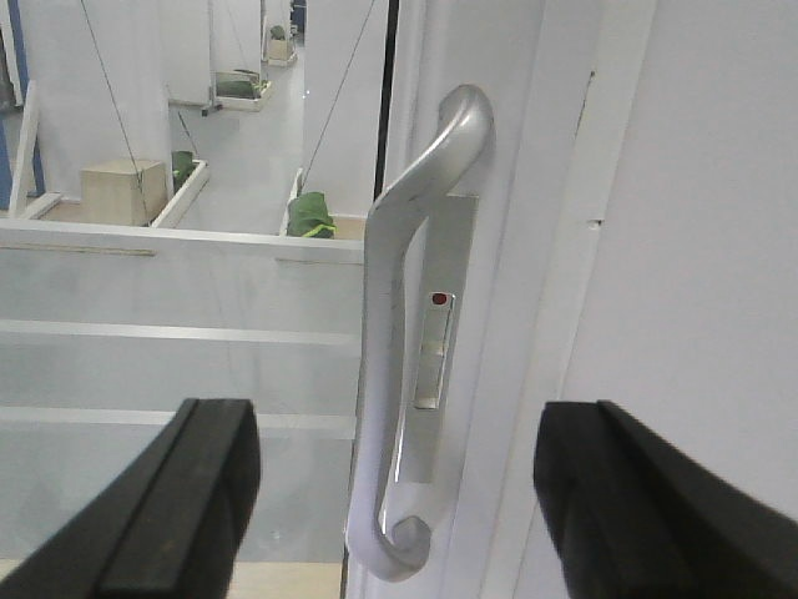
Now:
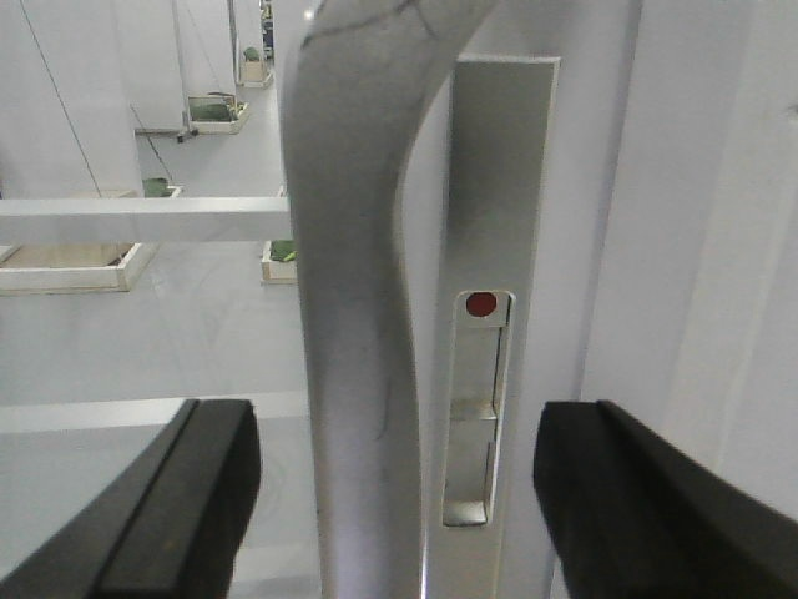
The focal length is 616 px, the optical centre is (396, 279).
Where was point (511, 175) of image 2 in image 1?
[455, 241]
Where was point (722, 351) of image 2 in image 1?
[557, 332]
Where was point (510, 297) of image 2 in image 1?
[453, 297]
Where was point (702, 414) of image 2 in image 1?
[549, 365]
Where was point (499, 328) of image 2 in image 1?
[447, 311]
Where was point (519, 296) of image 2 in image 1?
[457, 297]
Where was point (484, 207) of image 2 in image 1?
[442, 254]
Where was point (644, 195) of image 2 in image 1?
[517, 254]
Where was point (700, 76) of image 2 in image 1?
[541, 206]
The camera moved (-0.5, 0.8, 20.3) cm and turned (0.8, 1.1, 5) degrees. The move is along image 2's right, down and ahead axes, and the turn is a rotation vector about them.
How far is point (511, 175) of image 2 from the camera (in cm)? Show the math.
Match in image 1: (455, 241)
Lens distortion: small
With the camera's turn undone = (455, 241) rotated by (-0.8, -1.1, -5) degrees = (440, 245)
Disparity in x = 440 - 511 = -71 px
Pixels from centre = 440 - 396 = 44 px
Depth = (focal length * move right - pixels from centre * move ahead) / disparity = (616 * (-0.5) - 44 * 20.3) / (-71) = (-308 - 893.2) / (-71) = -1201.2 / (-71) = 16.9 cm
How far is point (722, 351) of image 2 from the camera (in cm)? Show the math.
Match in image 1: (557, 332)
Lens distortion: small
With the camera's turn undone = (557, 332) rotated by (-0.8, -1.1, -5) degrees = (549, 327)
Disparity in x = 549 - 722 = -173 px
Pixels from centre = 549 - 396 = 153 px
Depth = (focal length * move right - pixels from centre * move ahead) / disparity = (616 * (-0.5) - 153 * 20.3) / (-173) = (-308 - 3105.9) / (-173) = -3413.9 / (-173) = 19.7 cm
